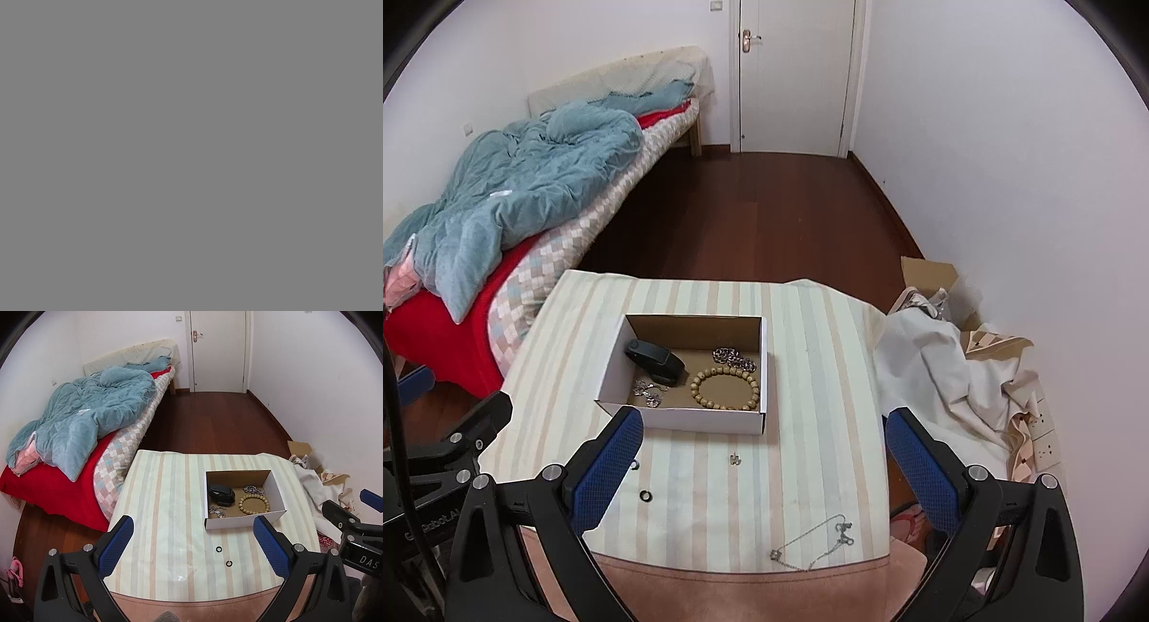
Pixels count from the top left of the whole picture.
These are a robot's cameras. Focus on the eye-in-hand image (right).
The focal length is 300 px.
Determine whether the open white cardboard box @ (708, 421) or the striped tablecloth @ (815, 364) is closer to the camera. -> The open white cardboard box.
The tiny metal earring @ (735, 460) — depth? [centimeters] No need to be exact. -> 31 cm.
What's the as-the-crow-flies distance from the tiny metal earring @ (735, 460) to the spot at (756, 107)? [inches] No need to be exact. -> 91 in.
